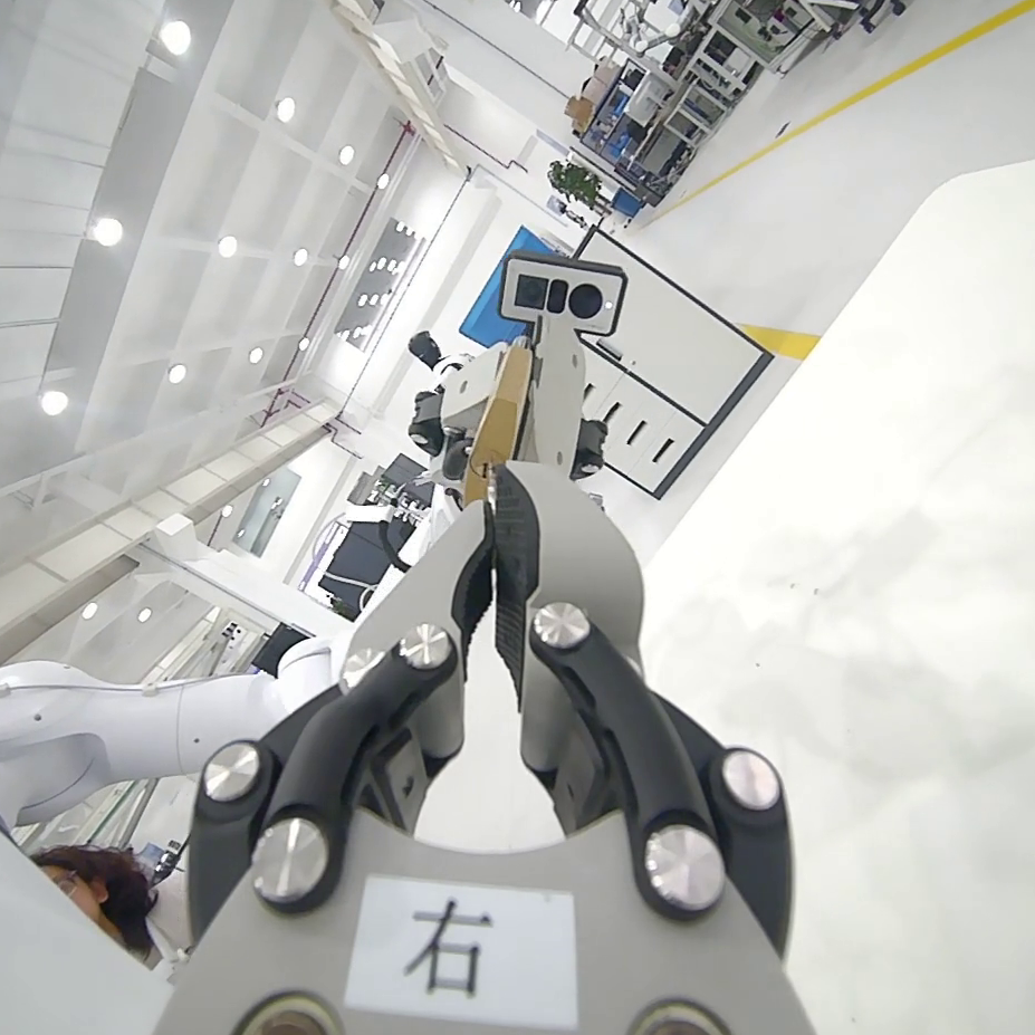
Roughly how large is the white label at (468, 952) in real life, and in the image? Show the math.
True size ~ 2.2 cm
Endpoints: (354, 942), (575, 962)
Size in the image = sqrt((575 - 354)**2 + (962 - 942)**2) = 222 px
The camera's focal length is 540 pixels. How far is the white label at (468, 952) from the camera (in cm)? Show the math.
Depth = focal length * true size / size in the image = 540 * 2.2 / 222 = 5.4 cm
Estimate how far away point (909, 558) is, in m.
0.304
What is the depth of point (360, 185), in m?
6.109
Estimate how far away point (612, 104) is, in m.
4.987
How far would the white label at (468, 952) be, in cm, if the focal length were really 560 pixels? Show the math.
Depth = focal length * true size / size in the image = 560 * 2.2 / 222 = 5.5 cm
